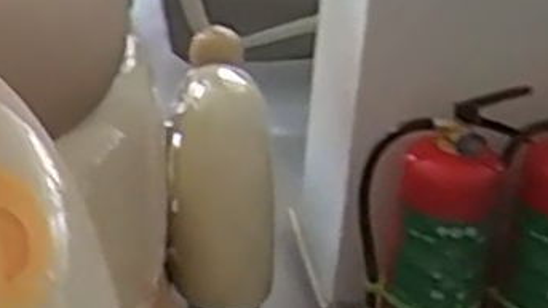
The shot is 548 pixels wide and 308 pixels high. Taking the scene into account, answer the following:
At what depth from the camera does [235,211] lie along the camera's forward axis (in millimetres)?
1354

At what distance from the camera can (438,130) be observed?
1.199 metres

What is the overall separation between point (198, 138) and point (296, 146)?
0.534m

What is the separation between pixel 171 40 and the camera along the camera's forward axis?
189.2 centimetres

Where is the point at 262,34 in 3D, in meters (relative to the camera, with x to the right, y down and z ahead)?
(-0.020, -0.218, 1.779)

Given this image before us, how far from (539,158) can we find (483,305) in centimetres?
22.4

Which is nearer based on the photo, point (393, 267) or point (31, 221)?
point (31, 221)

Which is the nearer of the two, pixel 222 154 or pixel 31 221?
pixel 31 221

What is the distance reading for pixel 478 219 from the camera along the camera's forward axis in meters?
1.223

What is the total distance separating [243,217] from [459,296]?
0.303 meters

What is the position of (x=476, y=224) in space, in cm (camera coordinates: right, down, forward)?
(25.0, 8.6, 123.3)

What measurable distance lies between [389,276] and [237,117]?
27.9 centimetres

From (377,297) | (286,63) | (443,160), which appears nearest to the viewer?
(443,160)

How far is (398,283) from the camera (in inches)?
49.22

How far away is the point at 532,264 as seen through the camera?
50.09 inches

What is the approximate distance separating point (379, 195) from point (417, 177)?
6.8 cm

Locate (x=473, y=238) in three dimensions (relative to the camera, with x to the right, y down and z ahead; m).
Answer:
(0.240, 0.101, 1.204)

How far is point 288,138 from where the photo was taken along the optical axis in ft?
6.176

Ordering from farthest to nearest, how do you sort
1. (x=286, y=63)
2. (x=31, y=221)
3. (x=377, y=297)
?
(x=286, y=63) → (x=377, y=297) → (x=31, y=221)

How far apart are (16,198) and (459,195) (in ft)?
3.020

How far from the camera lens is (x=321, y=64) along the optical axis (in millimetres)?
2017

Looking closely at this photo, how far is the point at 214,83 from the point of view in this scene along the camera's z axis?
4.101ft

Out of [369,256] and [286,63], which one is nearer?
[369,256]
